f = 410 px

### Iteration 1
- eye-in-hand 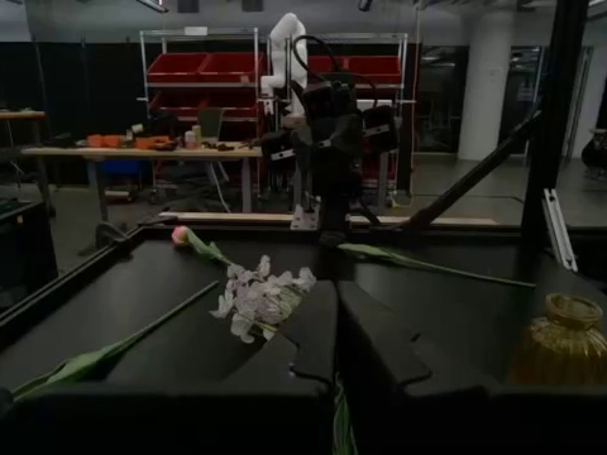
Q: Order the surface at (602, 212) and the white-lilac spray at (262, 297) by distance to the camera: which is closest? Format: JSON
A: {"estimate": "white-lilac spray at (262, 297)"}
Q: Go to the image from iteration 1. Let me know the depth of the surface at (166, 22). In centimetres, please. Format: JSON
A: {"estimate_cm": 472}
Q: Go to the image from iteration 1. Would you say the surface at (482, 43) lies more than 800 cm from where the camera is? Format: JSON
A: {"estimate": false}

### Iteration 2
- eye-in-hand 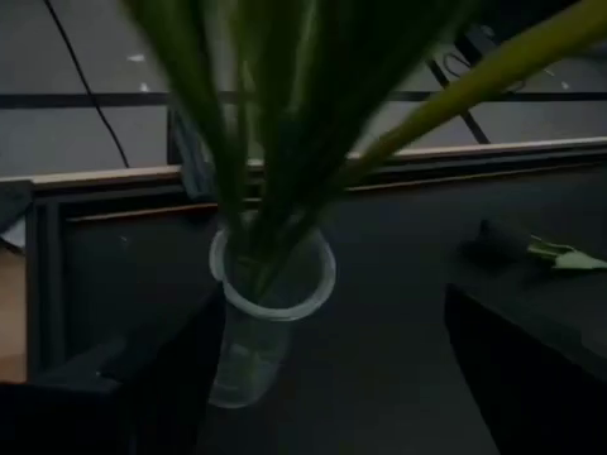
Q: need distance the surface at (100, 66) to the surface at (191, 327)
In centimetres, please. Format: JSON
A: {"estimate_cm": 186}
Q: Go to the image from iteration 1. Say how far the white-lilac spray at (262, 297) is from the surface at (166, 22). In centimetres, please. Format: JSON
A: {"estimate_cm": 517}
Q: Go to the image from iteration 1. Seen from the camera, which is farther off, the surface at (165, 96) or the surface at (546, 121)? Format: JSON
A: {"estimate": "surface at (165, 96)"}
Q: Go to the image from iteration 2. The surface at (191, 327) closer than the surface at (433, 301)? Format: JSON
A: {"estimate": true}
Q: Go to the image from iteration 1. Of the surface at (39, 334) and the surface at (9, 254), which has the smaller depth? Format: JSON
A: {"estimate": "surface at (39, 334)"}
